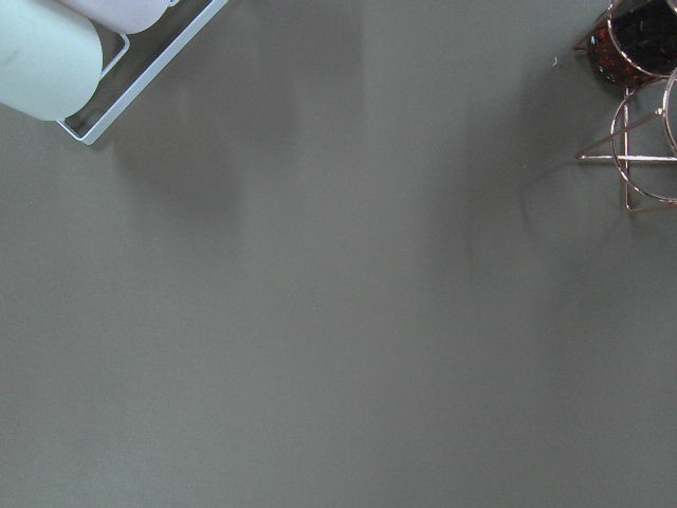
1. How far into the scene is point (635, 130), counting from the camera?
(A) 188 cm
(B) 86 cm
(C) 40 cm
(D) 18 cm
C
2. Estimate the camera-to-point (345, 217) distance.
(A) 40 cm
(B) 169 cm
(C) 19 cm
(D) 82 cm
A
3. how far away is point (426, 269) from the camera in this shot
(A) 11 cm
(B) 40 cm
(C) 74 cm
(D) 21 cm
B
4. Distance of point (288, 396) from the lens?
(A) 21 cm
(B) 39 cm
B
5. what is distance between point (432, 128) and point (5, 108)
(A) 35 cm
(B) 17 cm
A
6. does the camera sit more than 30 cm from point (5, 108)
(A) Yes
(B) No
A
